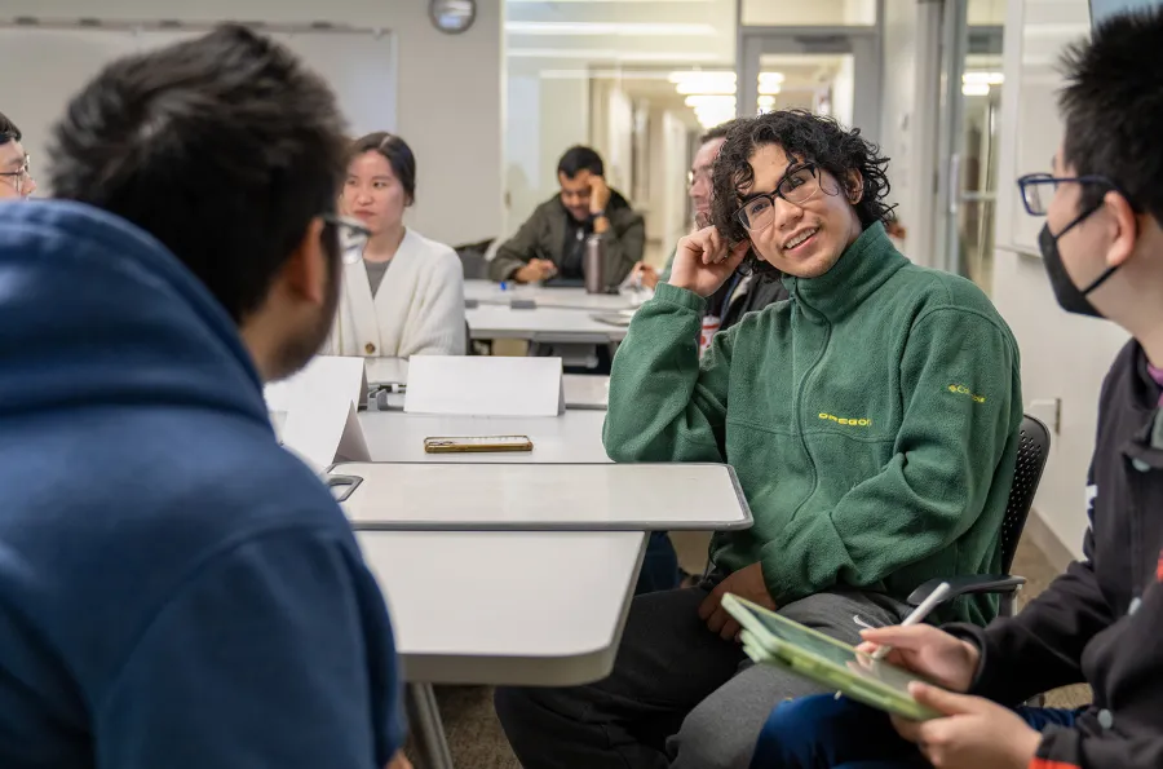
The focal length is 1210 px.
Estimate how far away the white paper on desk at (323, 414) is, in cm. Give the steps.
Opposite edges: (319, 355), (320, 473)
Real size ≈ 19.6 cm
Size in pixels = √((320 − 319)² + (473 − 355)²) = 118 px
Depth = focal length × real size / size in pixels = 1210 × 19.6 / 118 = 201.0 cm
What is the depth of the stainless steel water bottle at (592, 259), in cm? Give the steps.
Opposite edges: (594, 233), (593, 293)
Real size ≈ 25.5 cm
Size in pixels = √((594 − 593)² + (293 − 233)²) = 60 px
Depth = focal length × real size / size in pixels = 1210 × 25.5 / 60 = 514.2 cm
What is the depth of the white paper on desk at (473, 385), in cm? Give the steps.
Opposite edges: (406, 384), (561, 387)
Real size ≈ 32.3 cm
Size in pixels = √((561 − 406)² + (387 − 384)²) = 155 px
Depth = focal length × real size / size in pixels = 1210 × 32.3 / 155 = 252.1 cm
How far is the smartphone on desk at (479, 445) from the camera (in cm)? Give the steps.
Opposite edges: (423, 445), (532, 443)
Real size ≈ 19.4 cm
Size in pixels = √((532 − 423)² + (445 − 443)²) = 109 px
Depth = focal length × real size / size in pixels = 1210 × 19.4 / 109 = 215.4 cm
